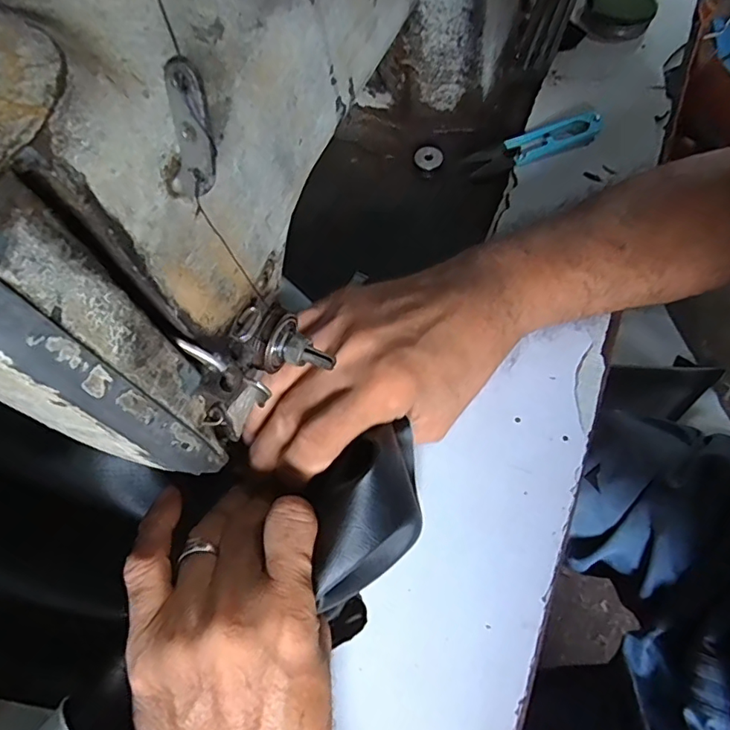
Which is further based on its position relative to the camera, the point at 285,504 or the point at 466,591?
the point at 466,591

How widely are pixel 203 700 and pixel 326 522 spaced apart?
80 millimetres

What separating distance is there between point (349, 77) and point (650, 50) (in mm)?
353

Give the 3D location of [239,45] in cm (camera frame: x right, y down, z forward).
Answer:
(-2.9, -7.5, 12.3)

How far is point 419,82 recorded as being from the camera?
1.161 ft

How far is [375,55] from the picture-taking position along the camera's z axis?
192 mm

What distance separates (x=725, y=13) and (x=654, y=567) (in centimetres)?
171.6

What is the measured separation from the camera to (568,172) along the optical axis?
0.36m

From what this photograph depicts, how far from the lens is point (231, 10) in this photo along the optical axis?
12.1cm

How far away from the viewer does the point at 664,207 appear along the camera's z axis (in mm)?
286

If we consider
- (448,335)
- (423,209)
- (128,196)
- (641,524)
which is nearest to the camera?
(128,196)

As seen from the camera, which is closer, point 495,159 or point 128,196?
point 128,196

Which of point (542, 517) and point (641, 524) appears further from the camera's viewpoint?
point (641, 524)

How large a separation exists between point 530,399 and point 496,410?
0.85 inches

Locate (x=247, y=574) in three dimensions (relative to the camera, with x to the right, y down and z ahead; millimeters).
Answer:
(-48, 87, 212)

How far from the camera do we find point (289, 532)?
21.4 centimetres

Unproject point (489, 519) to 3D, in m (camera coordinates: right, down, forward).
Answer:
(0.069, 0.085, 0.279)

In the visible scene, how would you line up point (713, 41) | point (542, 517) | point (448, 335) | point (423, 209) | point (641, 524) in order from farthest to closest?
point (713, 41), point (641, 524), point (423, 209), point (542, 517), point (448, 335)

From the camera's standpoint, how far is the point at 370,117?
0.41 m

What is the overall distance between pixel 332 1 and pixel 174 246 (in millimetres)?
90

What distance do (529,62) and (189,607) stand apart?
371 mm

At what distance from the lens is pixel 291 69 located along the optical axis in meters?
0.15

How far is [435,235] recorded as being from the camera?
36.0cm
